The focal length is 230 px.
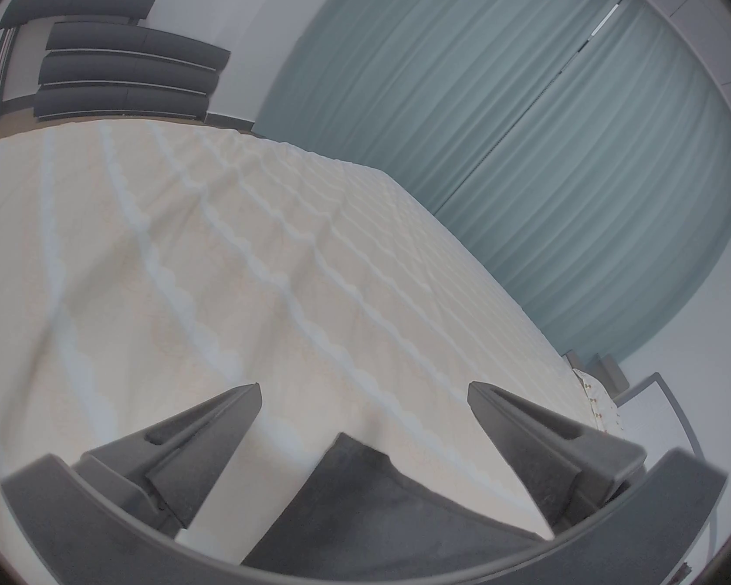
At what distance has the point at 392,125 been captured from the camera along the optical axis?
3.725 feet

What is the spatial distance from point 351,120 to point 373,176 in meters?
0.82

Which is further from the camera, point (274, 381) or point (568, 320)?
point (568, 320)

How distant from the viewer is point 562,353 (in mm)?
1206

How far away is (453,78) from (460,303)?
132.5 cm

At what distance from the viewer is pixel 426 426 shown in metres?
0.18

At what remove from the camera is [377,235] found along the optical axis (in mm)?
395

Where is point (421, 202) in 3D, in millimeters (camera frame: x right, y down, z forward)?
(331, -531, 1254)

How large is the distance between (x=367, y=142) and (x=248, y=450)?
5.020 feet

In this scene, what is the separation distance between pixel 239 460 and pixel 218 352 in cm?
6.3

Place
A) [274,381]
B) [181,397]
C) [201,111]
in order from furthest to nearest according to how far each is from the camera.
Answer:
[201,111] → [274,381] → [181,397]

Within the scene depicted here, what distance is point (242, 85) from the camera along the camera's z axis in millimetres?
1135

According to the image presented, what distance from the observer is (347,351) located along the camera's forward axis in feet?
0.62

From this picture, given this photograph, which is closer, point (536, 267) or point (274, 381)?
point (274, 381)

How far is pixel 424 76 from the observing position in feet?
3.09

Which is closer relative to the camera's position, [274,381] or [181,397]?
[181,397]

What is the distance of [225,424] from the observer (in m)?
0.07

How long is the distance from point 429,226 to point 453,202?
0.58 m

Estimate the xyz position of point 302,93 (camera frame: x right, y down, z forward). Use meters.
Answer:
(-0.455, -1.438, 1.246)

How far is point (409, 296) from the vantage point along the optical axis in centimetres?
31.7

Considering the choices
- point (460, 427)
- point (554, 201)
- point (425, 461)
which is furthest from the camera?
point (554, 201)

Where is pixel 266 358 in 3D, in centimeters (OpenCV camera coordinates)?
(-6.5, 4.4, 14.0)

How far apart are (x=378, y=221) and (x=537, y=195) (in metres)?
1.10
